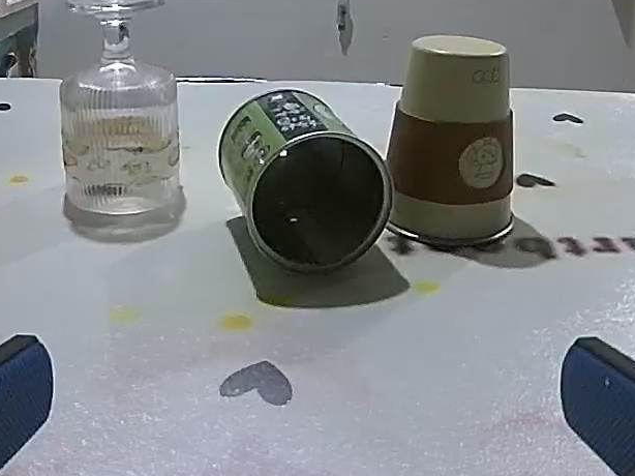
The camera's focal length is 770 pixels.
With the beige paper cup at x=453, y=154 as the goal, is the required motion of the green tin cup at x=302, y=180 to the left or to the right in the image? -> Right.
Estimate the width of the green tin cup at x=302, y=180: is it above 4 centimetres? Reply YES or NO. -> YES.
